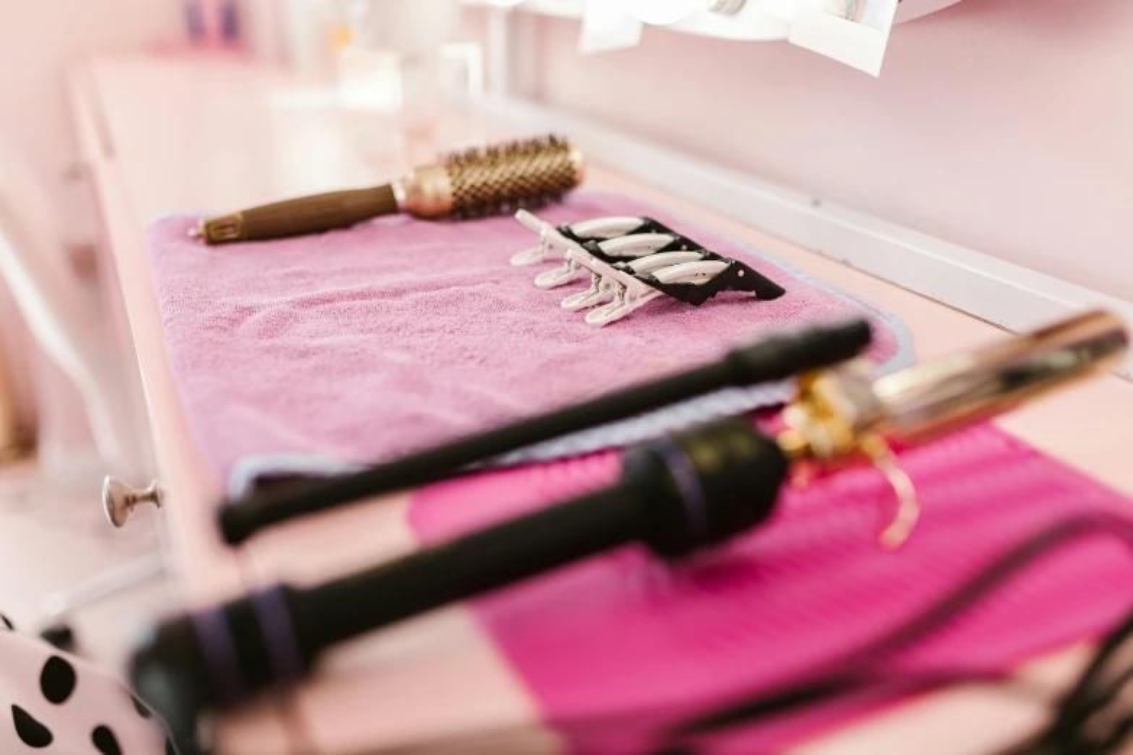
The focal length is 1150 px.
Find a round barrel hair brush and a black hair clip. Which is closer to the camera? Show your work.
Round barrel hair brush: pixel (421, 191), depth ≈ 68.1 cm
Black hair clip: pixel (659, 282), depth ≈ 53.6 cm
Depths: 53.6 < 68.1
Closer to the camera: black hair clip
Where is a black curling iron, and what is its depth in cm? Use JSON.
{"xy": [617, 515], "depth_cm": 35.7}
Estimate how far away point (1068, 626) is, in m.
0.367
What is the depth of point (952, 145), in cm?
62.6
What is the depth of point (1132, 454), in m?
0.455
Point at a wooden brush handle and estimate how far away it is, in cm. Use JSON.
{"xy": [301, 216], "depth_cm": 65.2}
